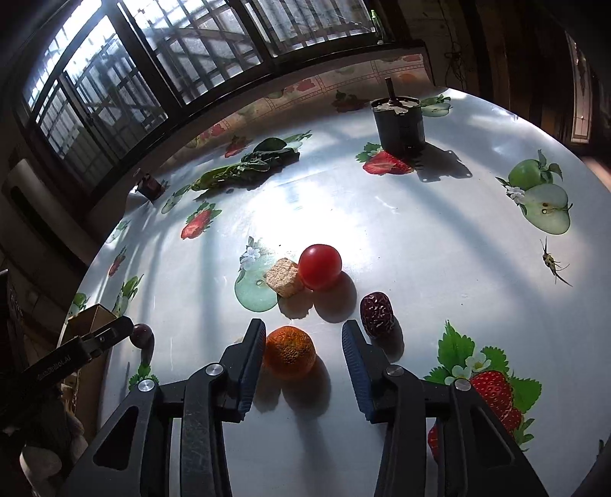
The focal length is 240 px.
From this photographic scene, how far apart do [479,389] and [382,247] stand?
0.392 feet

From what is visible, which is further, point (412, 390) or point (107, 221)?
point (107, 221)

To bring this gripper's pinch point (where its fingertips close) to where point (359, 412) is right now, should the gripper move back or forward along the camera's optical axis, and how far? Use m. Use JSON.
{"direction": "back", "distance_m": 0.024}

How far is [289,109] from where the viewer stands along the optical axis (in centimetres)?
43.4

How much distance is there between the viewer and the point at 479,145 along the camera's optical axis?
188 millimetres

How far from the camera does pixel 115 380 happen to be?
18.5 centimetres

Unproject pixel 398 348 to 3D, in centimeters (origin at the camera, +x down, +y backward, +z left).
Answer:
(4.8, -12.0, -5.5)

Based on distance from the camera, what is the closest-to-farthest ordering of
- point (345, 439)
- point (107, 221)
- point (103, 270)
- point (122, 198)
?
point (345, 439) < point (103, 270) < point (122, 198) < point (107, 221)

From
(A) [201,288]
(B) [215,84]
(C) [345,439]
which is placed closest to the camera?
(C) [345,439]

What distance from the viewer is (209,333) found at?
0.583 feet

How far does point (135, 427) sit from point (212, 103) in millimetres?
1306

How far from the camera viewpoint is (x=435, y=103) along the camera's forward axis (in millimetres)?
278

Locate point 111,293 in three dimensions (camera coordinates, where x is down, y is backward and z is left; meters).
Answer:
(0.052, -0.317, 0.343)

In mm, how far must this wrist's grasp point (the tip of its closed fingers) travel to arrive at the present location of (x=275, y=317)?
41

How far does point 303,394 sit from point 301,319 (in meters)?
0.052

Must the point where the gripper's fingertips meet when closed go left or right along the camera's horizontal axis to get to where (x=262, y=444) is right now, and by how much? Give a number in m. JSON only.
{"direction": "left", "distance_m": 0.025}

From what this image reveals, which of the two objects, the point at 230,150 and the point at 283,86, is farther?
the point at 283,86

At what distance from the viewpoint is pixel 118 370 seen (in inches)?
7.58

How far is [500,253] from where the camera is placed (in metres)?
0.122

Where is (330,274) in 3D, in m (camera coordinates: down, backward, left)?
(0.007, -0.150, -0.018)

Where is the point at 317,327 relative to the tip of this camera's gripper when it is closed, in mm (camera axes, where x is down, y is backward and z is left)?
(5, -19, -9)

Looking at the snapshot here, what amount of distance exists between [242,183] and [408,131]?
23.9 centimetres

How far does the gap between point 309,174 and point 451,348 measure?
0.239 metres

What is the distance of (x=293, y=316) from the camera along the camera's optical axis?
0.526 feet

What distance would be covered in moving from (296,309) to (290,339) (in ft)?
0.138

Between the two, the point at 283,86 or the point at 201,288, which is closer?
the point at 201,288

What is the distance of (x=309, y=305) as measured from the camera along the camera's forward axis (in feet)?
0.528
